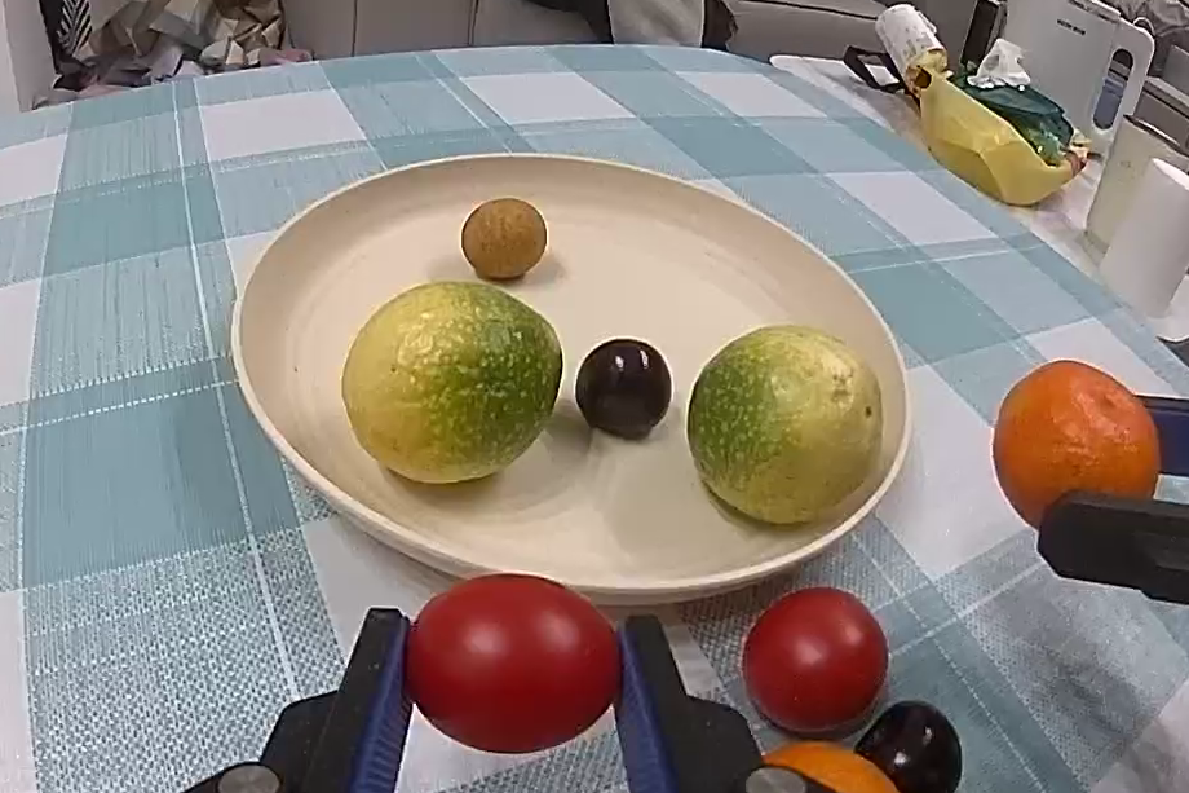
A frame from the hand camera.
**Question:** If a waterline drawn on the image rose steadily from its bottom edge, which of the small brown fruit @ (502, 238) or the tomato @ (508, 659) would it reach first?
Options: the tomato | the small brown fruit
**Answer:** the tomato

**Question:** If a radar at the camera scanned the scene, which of the tomato @ (508, 659) or the small brown fruit @ (502, 238) would give the shorter echo delay?
Options: the small brown fruit | the tomato
**Answer:** the tomato

**Question:** If the arm drove the camera straight at either of the small brown fruit @ (502, 238) or the tomato @ (508, 659) at the same speed, which would leave more time to stop before impact?
Options: the tomato | the small brown fruit
**Answer:** the small brown fruit

